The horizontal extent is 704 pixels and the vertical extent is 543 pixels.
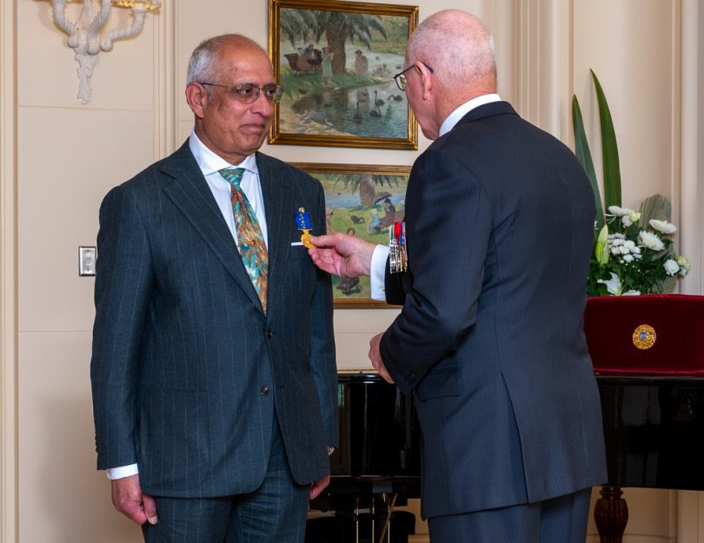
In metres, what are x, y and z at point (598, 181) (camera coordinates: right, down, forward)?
(1.34, -0.49, 5.17)

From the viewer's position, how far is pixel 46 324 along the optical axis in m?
4.55

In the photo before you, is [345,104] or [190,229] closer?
[190,229]

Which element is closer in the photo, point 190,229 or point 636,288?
point 190,229

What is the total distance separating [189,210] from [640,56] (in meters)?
3.45

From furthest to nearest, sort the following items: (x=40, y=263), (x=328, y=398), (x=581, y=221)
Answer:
(x=40, y=263) → (x=328, y=398) → (x=581, y=221)

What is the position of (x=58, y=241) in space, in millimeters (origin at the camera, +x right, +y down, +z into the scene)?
(-1415, -143, 4566)

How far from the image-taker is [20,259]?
454 centimetres

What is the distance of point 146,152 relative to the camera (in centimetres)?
469

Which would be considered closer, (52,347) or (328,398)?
(328,398)

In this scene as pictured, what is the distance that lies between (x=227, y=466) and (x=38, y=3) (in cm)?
300

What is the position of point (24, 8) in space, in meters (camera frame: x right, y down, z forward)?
(-1.57, -1.26, 4.55)

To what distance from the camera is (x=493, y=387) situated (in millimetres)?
2137

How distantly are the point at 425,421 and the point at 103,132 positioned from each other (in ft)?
9.62

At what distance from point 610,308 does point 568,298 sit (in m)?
1.87

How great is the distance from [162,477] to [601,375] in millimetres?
2017

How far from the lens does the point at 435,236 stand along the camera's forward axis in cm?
212

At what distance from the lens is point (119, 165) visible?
4656 mm

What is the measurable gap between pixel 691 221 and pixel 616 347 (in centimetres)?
126

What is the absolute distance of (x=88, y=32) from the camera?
15.0 ft

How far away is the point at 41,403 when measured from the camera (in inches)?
179

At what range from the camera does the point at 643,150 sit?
5148 mm

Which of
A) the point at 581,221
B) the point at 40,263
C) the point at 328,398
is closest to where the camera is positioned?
the point at 581,221
